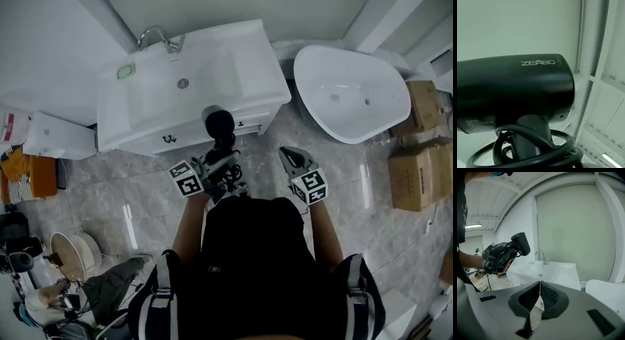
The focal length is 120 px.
How much greater is the camera distance to the spot at pixel <614, 117> than to the spot at pixel <494, 37>? Tell me briefly.
1175 millimeters, approximately.
Measure the straight-line distance from the spot at pixel <465, 69> to the spot at pixel <514, 79>. Tell me briefly.
My estimate is 46 millimeters.
Does the camera see the spot at pixel <514, 79> from a shorter distance than the spot at pixel <613, 45>?
yep
Along the viewing direction, how far away is the spot at pixel <465, 69>? Tell me briefly.
I'd say 94 millimeters.
Camera-wise, the spot at pixel <569, 128> or the spot at pixel <512, 68>, which is closer? Tell me briefly.
The spot at pixel <512, 68> is closer.
